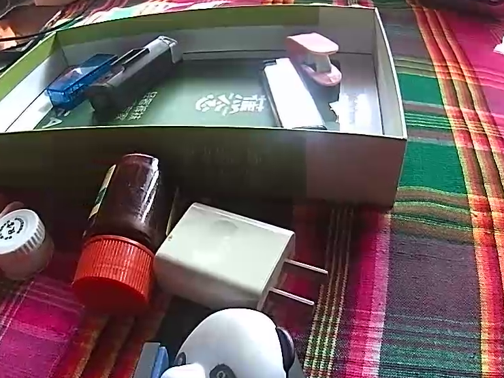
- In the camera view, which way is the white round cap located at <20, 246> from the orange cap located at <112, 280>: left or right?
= left
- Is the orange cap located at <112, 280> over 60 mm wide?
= no
